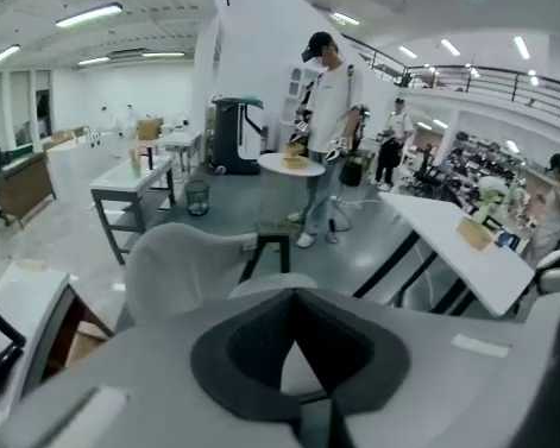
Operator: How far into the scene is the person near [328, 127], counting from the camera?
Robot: 46.4 in or so.
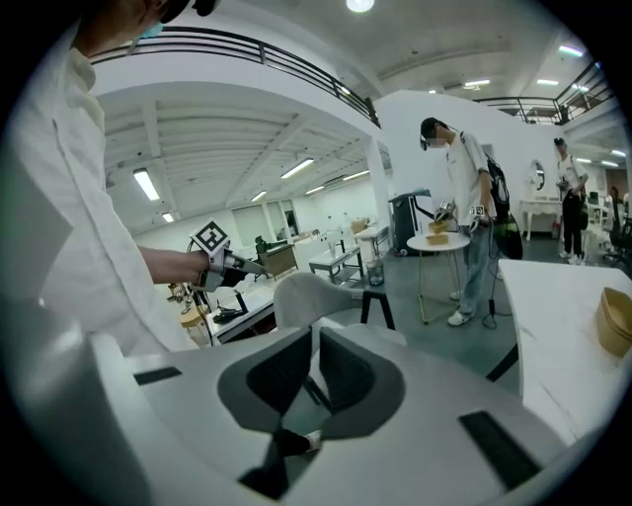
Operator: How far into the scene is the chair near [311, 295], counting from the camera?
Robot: 29.2 in or so.
